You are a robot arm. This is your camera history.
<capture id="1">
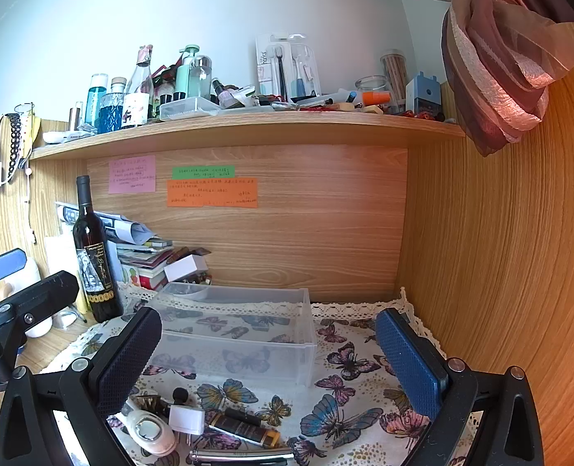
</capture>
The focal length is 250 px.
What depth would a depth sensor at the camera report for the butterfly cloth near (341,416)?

About 0.24 m

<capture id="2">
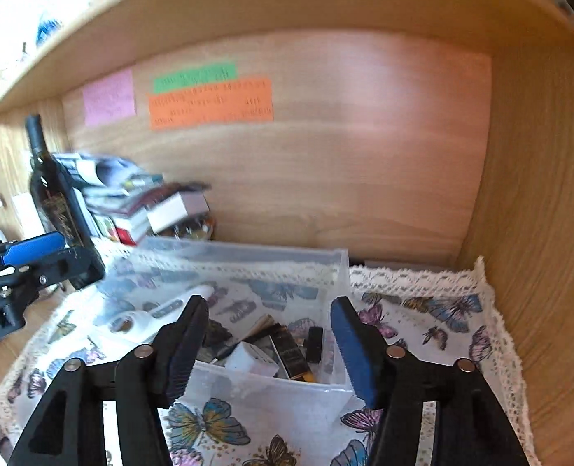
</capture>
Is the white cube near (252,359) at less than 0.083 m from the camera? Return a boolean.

False

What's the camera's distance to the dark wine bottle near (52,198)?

About 0.24 m

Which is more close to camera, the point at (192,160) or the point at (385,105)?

The point at (385,105)

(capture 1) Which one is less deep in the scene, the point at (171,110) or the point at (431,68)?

The point at (171,110)

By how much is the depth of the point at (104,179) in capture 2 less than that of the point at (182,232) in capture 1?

0.23 m

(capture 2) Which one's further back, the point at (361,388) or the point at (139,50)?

The point at (139,50)

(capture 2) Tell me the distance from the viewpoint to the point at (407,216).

About 0.35 m

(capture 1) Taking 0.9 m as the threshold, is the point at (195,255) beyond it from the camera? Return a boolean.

False

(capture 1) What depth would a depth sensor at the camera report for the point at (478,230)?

About 0.25 m

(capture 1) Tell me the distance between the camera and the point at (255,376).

About 0.30 m

